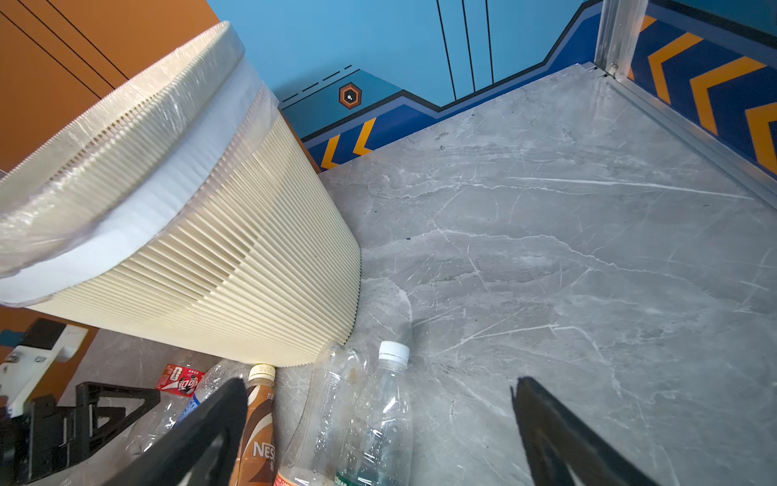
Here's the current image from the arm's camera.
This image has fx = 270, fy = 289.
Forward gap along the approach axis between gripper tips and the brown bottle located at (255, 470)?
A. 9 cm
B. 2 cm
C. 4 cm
A.
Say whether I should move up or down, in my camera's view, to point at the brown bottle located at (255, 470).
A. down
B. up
A.
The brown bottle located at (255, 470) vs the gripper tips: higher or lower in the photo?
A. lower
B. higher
A.
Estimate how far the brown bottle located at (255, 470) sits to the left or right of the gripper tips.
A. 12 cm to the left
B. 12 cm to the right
A.
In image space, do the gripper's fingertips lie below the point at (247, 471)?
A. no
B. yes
A.
